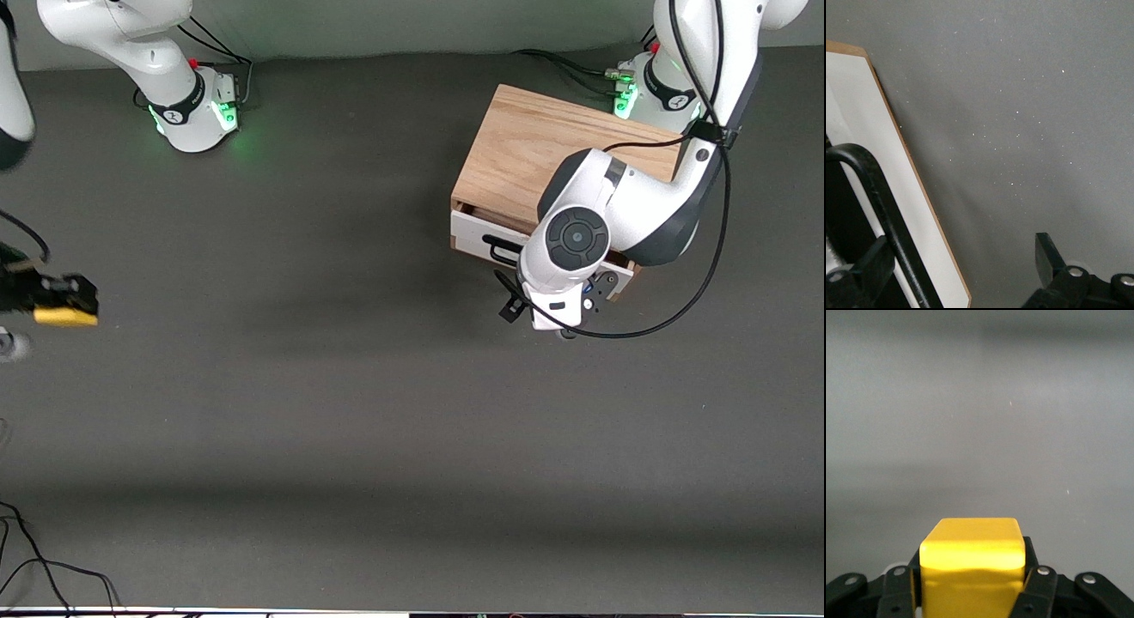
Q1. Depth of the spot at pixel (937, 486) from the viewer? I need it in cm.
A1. 56.0 cm, roughly.

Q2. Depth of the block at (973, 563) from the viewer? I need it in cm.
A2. 11.5 cm, roughly.

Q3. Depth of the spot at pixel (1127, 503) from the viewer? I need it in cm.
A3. 56.0 cm, roughly.

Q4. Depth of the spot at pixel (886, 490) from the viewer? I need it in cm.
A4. 56.4 cm, roughly.

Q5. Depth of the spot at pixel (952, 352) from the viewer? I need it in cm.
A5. 49.2 cm, roughly.

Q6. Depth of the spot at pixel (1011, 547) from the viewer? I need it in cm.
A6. 11.5 cm, roughly.

